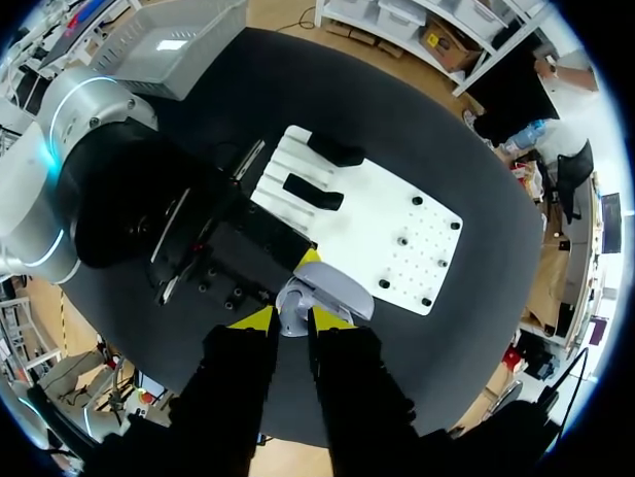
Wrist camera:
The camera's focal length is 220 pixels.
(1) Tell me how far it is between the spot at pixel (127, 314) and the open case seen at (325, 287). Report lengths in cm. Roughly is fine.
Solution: 35 cm.
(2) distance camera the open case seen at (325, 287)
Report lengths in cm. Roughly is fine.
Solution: 11 cm.
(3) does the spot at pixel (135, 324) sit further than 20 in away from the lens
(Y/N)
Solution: N.
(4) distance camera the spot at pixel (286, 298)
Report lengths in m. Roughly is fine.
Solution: 0.12 m.
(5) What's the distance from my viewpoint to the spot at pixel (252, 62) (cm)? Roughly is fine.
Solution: 26 cm.
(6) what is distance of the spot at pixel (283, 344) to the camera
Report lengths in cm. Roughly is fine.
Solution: 27 cm.
